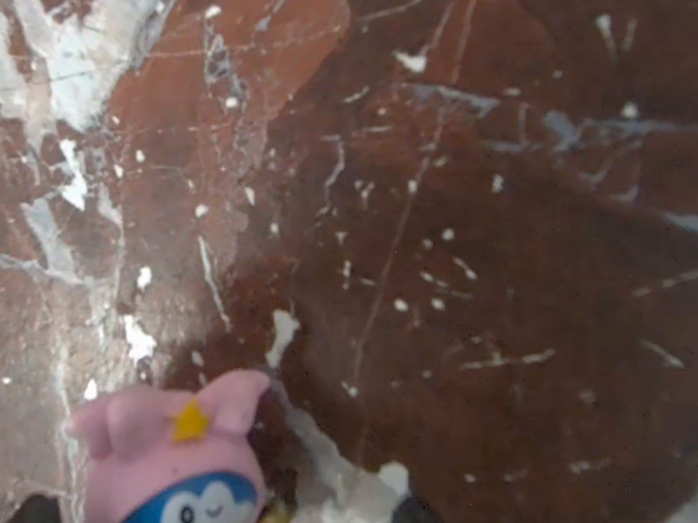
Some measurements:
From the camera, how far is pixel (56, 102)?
11.0 cm
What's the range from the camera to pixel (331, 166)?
10.7 cm
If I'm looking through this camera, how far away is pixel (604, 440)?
11.3 cm
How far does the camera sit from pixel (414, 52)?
10.1 cm
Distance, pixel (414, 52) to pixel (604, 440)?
6.3 cm
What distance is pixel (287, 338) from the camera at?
11.6 cm
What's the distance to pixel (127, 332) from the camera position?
12.0 cm
